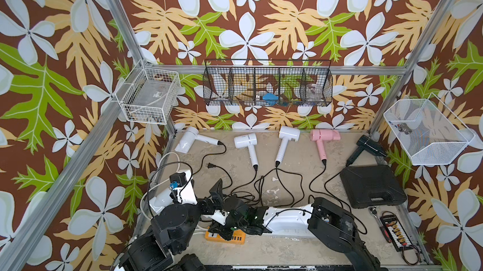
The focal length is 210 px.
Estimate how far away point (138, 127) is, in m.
0.936
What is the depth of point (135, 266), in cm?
43.2
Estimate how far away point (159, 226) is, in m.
0.416
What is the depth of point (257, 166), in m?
1.058
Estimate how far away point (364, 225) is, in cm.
88.1
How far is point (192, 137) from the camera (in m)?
1.144
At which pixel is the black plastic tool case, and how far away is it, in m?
(365, 186), 0.935 m
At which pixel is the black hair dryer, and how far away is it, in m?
(367, 143), 1.109 m
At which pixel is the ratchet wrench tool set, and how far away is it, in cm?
(395, 233), 84.9 cm
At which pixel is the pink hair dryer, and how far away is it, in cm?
(318, 135), 113.5 cm
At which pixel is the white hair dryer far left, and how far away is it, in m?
(190, 134), 1.146 m
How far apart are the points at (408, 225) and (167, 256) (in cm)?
96.6
